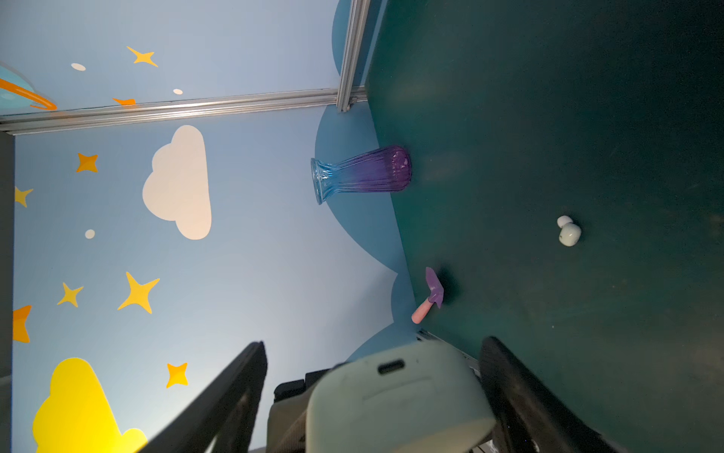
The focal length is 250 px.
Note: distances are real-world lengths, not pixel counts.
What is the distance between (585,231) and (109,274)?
94.4 centimetres

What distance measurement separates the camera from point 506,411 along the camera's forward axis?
79mm

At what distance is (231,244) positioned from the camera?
696mm

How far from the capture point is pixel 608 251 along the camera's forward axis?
8.92 inches

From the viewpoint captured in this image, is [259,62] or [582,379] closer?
[582,379]

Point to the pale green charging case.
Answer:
[391, 401]

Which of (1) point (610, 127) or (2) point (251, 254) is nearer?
(1) point (610, 127)

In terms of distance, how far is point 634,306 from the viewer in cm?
21.5

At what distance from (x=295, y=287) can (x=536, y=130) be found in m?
0.630

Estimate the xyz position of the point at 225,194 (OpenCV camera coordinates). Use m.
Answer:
(-0.389, -0.047, 0.718)

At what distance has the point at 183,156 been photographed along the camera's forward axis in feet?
2.358

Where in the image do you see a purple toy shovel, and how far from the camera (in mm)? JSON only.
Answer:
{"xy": [434, 289], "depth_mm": 541}

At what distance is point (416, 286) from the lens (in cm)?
66.4

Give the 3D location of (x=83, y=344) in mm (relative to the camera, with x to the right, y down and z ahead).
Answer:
(-660, 293, 600)

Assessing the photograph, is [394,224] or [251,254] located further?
[394,224]

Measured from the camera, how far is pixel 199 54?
0.611m

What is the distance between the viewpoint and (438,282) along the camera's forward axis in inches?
20.35

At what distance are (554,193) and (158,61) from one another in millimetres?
828

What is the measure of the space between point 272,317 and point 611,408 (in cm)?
65.4
